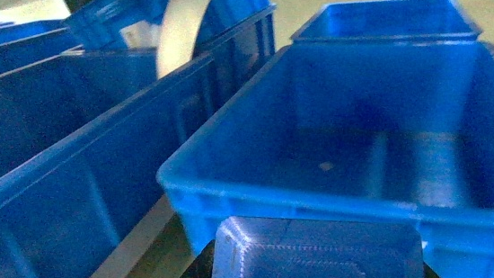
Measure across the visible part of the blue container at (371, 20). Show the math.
True span ~ 32.7 cm
Edges: (305, 23), (469, 17)
Span in the image = sqrt((469 - 305)**2 + (23 - 17)**2) = 164 px
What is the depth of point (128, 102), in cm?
44.8
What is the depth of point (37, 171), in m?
0.331
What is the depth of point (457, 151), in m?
0.582
